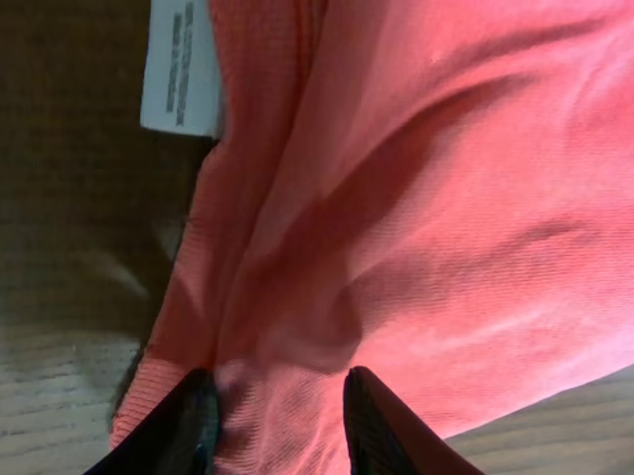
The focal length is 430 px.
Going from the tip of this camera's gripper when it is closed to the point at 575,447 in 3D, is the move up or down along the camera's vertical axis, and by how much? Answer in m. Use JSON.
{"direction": "down", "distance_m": 0.047}

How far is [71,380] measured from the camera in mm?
95

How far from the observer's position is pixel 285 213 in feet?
0.310

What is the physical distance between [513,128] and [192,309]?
0.086 metres

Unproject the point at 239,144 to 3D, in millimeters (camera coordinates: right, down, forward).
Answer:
(-16, -19, 88)

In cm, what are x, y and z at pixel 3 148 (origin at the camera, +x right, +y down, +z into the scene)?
(-5.9, -1.7, 7.5)

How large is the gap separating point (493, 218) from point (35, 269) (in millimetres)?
108

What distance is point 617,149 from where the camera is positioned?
12.0 centimetres

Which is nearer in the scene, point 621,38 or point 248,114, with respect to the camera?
point 248,114

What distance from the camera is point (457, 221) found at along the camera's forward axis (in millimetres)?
109

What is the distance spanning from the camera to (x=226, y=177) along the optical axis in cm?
9.0

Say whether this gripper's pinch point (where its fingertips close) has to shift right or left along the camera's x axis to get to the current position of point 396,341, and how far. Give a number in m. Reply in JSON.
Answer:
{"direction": "right", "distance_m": 0.029}

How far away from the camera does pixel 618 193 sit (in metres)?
0.126

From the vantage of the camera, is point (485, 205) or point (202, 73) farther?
point (485, 205)

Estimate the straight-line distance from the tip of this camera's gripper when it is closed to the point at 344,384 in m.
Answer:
0.022

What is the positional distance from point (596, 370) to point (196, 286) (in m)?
0.139

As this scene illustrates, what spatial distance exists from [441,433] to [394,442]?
0.089m

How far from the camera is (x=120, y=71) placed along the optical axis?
3.06 inches

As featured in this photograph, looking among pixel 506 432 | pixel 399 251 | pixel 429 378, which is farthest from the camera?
pixel 506 432

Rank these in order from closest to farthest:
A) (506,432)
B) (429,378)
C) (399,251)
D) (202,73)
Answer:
(202,73) < (399,251) < (429,378) < (506,432)

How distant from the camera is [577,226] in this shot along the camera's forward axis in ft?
0.408

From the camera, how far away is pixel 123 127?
81mm

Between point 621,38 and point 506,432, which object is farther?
point 506,432

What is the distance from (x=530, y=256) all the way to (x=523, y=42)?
0.178ft

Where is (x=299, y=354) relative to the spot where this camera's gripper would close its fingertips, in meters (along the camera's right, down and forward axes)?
(0.005, -0.006, 0.007)

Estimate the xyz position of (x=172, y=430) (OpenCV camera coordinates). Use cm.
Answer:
(-2.2, 3.0, 6.3)

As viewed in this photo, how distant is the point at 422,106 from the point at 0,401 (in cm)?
11.6
